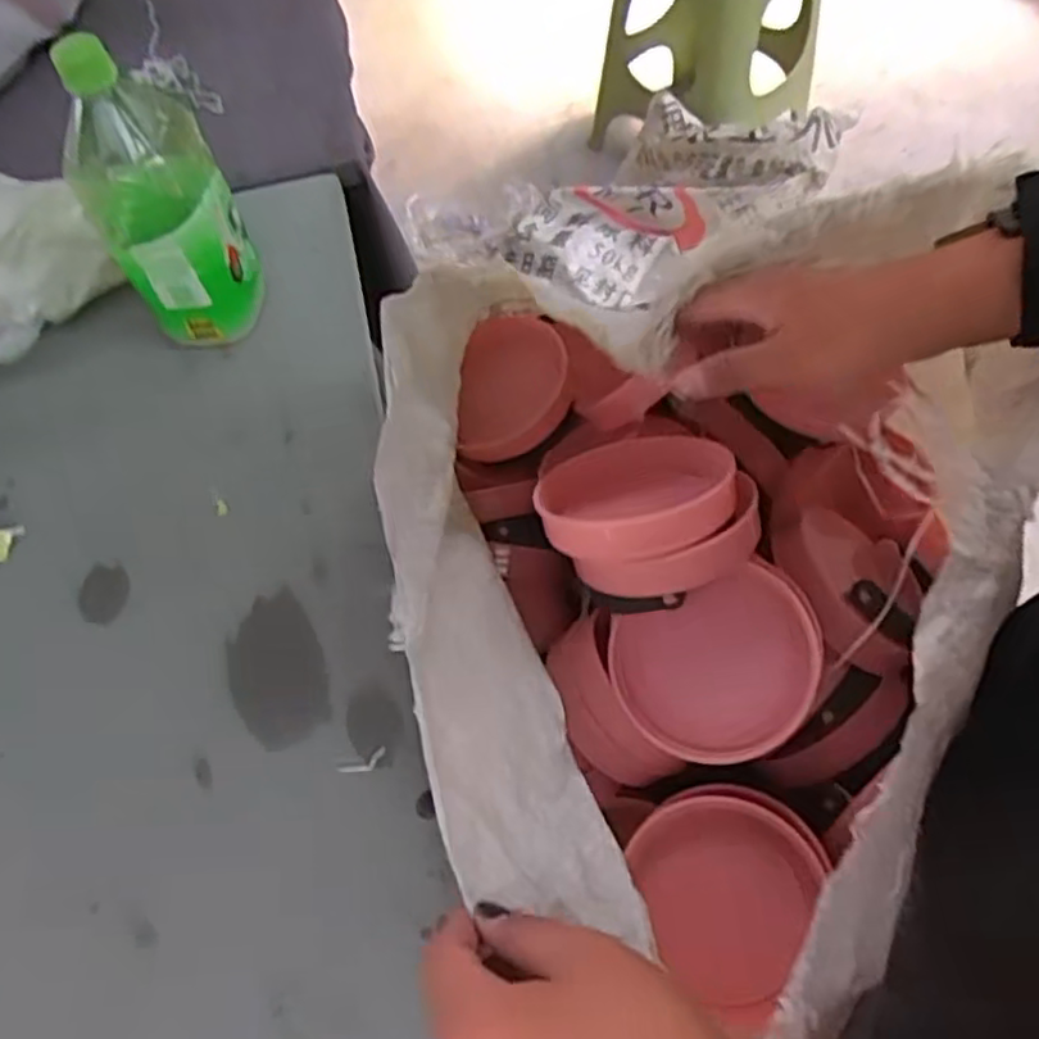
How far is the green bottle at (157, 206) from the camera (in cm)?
60.9
